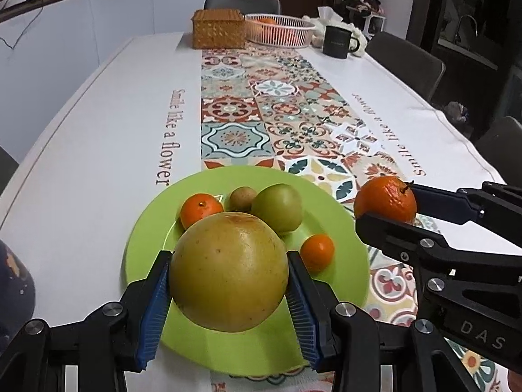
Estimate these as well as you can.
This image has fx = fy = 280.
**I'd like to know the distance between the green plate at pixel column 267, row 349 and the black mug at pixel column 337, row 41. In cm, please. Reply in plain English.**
The direct distance between the green plate at pixel column 267, row 349 and the black mug at pixel column 337, row 41 works out to 84.9 centimetres.

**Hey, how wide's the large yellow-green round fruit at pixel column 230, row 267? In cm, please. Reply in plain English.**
In reality, the large yellow-green round fruit at pixel column 230, row 267 is 4.4 centimetres wide.

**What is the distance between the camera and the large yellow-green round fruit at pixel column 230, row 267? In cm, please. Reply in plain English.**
Relative to the camera, the large yellow-green round fruit at pixel column 230, row 267 sits at a depth of 8.8 centimetres.

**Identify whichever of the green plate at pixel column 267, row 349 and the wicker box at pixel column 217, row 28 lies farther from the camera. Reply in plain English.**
Checking the green plate at pixel column 267, row 349 against the wicker box at pixel column 217, row 28, the farther from the camera turns out to be the wicker box.

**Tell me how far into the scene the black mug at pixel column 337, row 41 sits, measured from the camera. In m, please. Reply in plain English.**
The black mug at pixel column 337, row 41 sits 0.722 metres from the camera.

